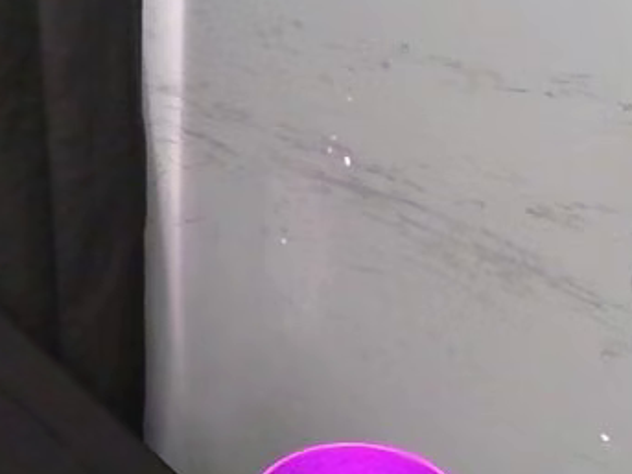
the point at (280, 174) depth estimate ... 81.7 cm
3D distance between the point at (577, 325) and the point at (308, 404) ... 37.1 cm
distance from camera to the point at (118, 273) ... 91.5 cm
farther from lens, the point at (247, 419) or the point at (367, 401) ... the point at (247, 419)
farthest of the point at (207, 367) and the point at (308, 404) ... the point at (207, 367)
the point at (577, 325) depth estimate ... 56.6 cm
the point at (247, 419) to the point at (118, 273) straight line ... 25.4 cm
